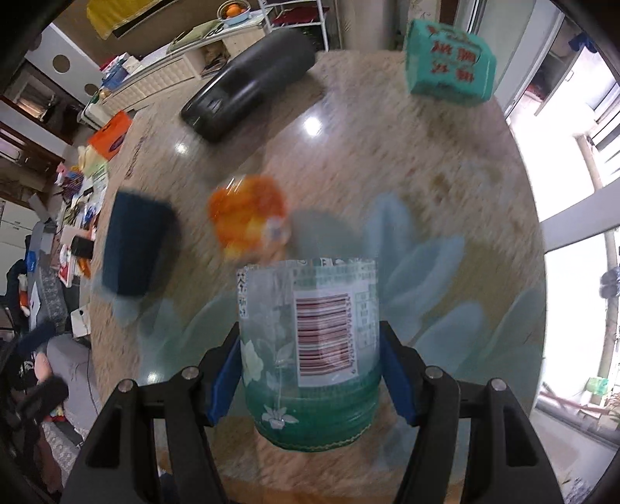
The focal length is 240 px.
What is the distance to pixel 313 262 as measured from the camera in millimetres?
80

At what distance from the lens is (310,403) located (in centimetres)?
7.4

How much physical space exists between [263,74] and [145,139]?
25.7 cm

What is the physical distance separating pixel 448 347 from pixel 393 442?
0.115 metres

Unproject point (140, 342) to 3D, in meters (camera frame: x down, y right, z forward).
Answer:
(0.106, -0.233, 0.247)

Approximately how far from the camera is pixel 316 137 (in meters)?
0.246

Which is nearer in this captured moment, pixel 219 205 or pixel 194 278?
pixel 219 205

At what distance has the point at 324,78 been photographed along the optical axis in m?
0.260

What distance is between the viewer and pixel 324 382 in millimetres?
76

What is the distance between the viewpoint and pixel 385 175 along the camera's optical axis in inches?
8.95

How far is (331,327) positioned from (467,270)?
19.2 centimetres

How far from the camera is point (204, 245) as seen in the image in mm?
248

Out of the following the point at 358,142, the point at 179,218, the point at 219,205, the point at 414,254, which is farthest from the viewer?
the point at 179,218

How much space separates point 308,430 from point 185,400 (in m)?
0.046

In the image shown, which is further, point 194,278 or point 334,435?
point 194,278

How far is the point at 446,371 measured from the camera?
0.190m

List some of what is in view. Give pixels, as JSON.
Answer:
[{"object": "clear plastic cup", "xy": [310, 341]}]

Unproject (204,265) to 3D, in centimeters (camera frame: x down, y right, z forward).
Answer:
(0.1, -12.0, 24.5)
